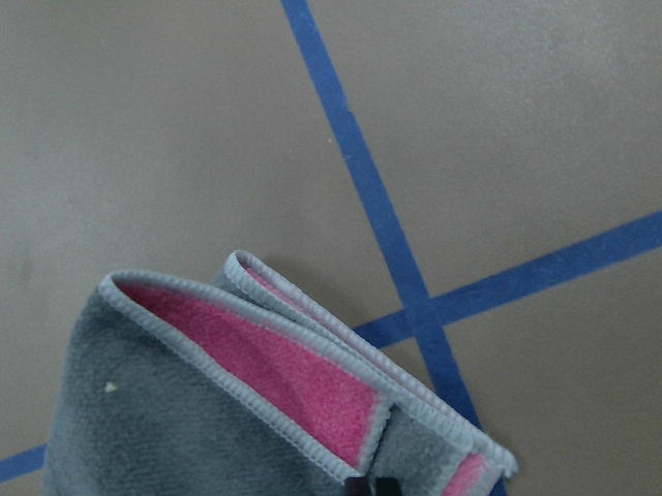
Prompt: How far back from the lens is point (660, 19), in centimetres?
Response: 14.9

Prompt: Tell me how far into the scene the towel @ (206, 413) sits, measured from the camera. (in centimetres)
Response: 15.8

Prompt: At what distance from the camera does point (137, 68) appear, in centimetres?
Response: 22.7

